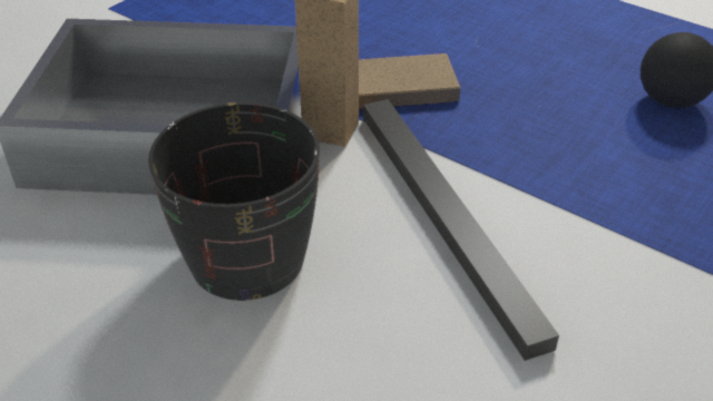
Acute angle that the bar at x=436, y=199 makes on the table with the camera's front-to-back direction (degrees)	21 degrees
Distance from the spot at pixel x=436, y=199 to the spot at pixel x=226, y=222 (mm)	120 mm
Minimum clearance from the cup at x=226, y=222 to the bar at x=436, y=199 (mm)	61 mm
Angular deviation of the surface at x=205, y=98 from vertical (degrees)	90 degrees
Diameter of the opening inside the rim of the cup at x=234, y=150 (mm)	68 mm
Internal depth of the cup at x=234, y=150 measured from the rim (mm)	61 mm
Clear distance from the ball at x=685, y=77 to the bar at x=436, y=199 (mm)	138 mm
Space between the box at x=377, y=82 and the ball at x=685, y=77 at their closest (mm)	102 mm
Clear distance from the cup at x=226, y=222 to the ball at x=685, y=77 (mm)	213 mm
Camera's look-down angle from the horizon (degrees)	41 degrees
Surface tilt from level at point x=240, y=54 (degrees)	90 degrees
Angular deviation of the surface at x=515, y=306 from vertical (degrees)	90 degrees
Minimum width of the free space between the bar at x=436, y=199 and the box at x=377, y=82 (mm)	6 mm
